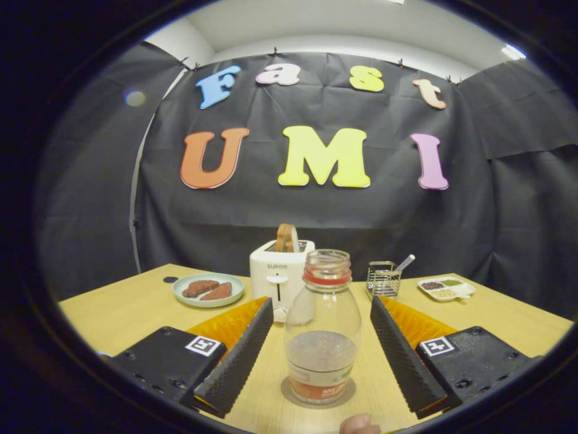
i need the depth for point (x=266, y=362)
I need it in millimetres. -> Its depth is about 213 millimetres.
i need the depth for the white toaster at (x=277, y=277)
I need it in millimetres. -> Its depth is about 305 millimetres.
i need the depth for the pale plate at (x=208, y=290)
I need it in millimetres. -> Its depth is about 458 millimetres.
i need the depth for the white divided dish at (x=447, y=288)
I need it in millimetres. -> Its depth is about 382 millimetres.
